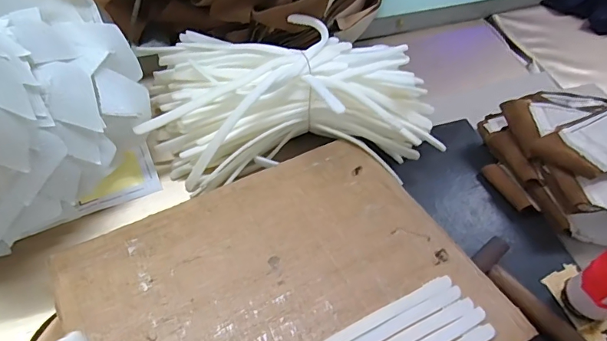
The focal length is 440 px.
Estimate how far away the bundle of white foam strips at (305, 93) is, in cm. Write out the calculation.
Endpoints: (135, 131), (433, 109)
Real span: about 38.9 cm
Span in pixels = sqrt((433 - 135)^2 + (131 - 109)^2) = 299 px
Distance from the camera = focal length * real span / span in pixels = 440 * 38.9 / 299 = 57.2 cm
